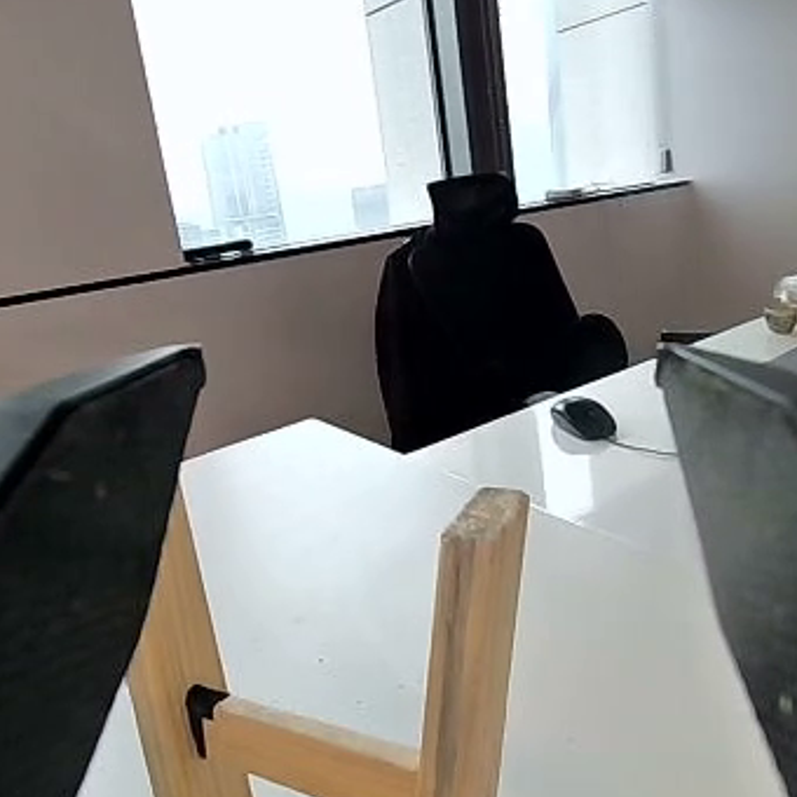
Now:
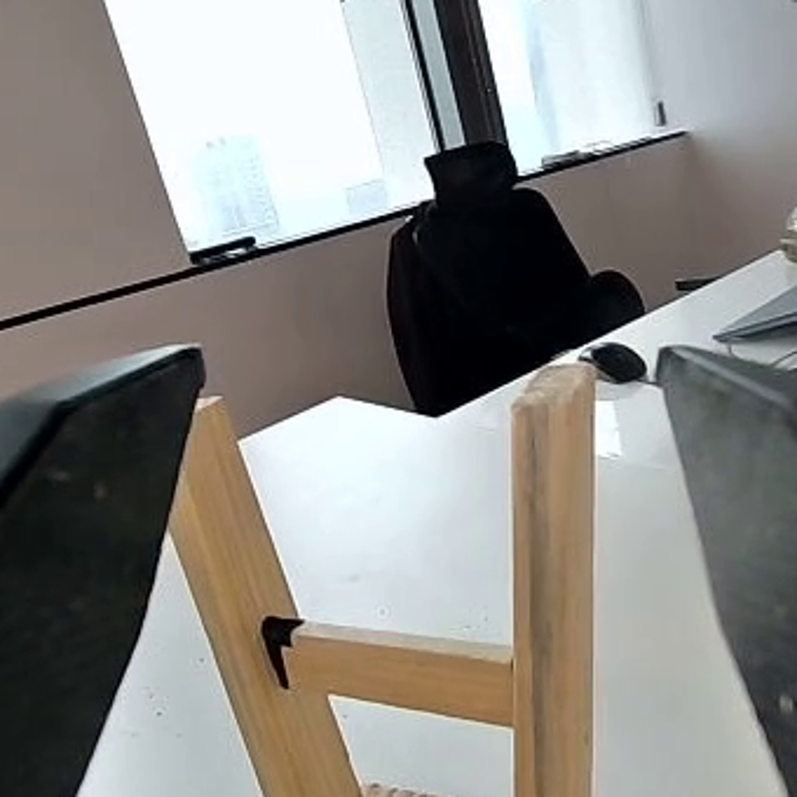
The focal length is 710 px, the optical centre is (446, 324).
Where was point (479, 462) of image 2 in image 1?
[440, 510]
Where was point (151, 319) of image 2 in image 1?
[140, 315]
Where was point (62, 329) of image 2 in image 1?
[48, 314]
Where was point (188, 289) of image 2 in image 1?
[180, 287]
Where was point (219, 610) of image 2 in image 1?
[145, 673]
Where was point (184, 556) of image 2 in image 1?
hidden
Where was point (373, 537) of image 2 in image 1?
[324, 576]
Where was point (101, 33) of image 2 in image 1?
[123, 27]
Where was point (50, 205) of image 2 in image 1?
[52, 190]
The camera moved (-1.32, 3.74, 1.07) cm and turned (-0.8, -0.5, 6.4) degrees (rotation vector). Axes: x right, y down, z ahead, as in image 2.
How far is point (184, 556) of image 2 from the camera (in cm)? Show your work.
Same point in image 1: hidden, so can't triangulate
Depth by eye ≈ 27.4 cm
